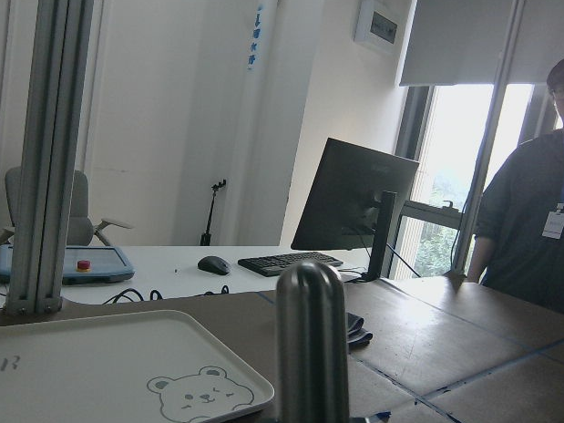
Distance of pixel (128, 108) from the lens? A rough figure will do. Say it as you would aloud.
Two hundred fifty-four centimetres.
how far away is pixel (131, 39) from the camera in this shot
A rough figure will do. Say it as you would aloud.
Two hundred forty-seven centimetres.
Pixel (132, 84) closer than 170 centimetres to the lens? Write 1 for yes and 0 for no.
0
